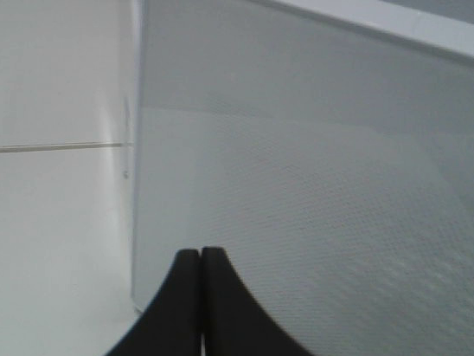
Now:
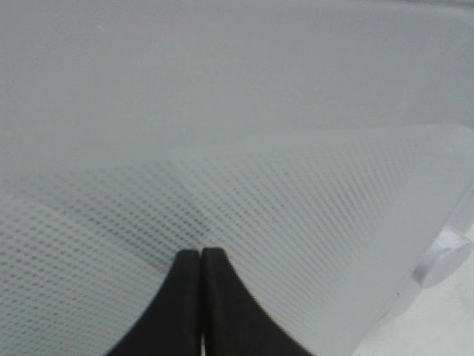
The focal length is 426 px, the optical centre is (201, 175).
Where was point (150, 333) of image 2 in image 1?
on the gripper
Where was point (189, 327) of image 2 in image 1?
on the gripper
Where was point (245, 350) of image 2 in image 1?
on the gripper
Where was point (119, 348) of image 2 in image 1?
on the gripper
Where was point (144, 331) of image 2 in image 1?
on the gripper
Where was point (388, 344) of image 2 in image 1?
out of view
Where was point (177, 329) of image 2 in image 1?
on the gripper
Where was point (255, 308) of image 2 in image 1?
on the gripper
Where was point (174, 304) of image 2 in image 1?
on the gripper
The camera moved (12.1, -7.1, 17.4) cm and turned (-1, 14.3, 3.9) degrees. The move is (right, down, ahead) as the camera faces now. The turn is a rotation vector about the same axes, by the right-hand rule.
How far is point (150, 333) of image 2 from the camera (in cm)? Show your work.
Match in image 1: it moves with the camera, so can't triangulate
Estimated depth ≈ 7.8 cm
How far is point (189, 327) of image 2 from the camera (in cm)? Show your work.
Match in image 1: it moves with the camera, so can't triangulate
Estimated depth ≈ 8.0 cm
